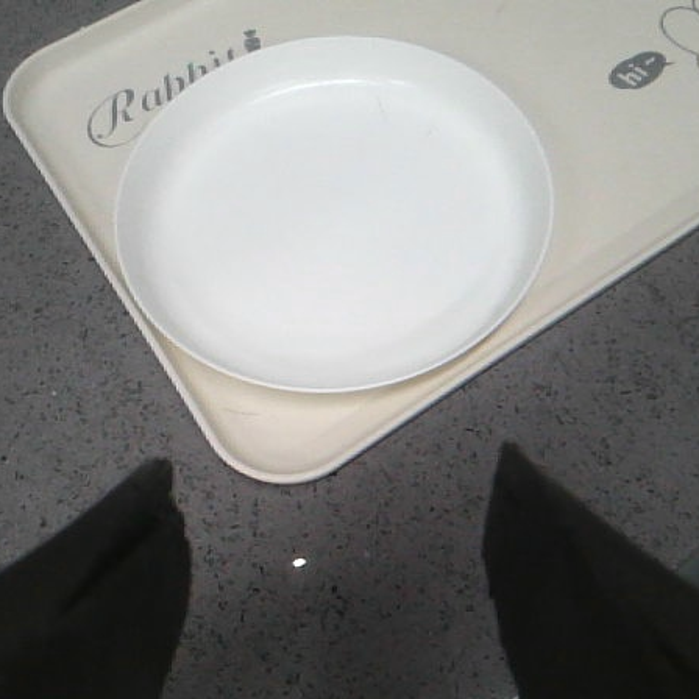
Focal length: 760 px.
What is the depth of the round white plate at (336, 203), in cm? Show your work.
Real size ≈ 18.0 cm
Edges: (117, 214), (551, 214)
Size in the image = 551 - 117 = 434 px
Distance = focal length * real size / size in the image = 760 * 18.0 / 434 = 31.5 cm
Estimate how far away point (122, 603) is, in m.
0.09
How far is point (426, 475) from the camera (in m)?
0.28
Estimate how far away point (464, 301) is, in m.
0.31
